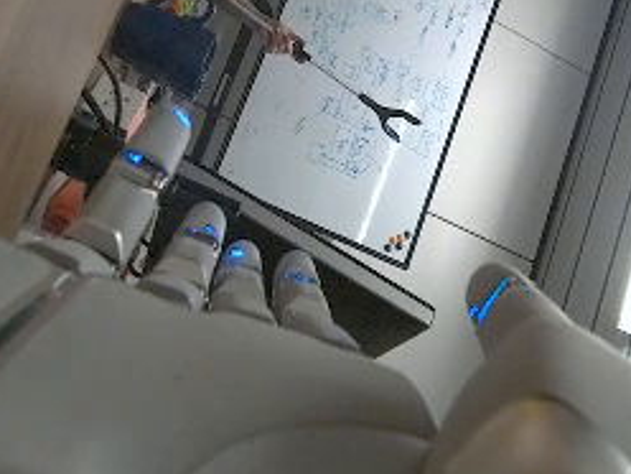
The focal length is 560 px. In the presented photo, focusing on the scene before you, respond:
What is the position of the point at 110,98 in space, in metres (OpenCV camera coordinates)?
(-0.233, -0.151, 0.665)

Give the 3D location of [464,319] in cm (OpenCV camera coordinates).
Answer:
(62.0, 30.6, 229.2)

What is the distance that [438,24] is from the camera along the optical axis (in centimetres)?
196.8

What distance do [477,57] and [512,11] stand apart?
0.43m

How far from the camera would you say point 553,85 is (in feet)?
7.57

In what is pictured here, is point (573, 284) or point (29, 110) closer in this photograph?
point (29, 110)

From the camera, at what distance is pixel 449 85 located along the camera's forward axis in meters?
2.01

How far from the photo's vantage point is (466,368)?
2298mm

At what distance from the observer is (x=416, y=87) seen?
1.99 m

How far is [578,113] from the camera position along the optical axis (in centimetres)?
233.3

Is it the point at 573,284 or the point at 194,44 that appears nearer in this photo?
the point at 194,44

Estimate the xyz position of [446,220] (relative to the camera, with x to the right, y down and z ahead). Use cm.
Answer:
(54.5, -6.7, 226.0)

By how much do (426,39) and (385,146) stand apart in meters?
0.39

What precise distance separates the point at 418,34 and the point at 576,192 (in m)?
0.90

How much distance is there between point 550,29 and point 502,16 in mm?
233

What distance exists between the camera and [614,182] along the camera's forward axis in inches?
79.05

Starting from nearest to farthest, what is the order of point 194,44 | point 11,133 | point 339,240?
point 11,133
point 194,44
point 339,240

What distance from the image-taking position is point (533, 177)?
2.31m

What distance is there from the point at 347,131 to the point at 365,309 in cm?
131.5

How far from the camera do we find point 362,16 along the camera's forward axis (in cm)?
192.1

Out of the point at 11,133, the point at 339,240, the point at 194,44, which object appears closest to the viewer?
the point at 11,133

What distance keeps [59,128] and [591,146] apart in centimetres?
218.1

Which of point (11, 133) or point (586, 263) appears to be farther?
point (586, 263)
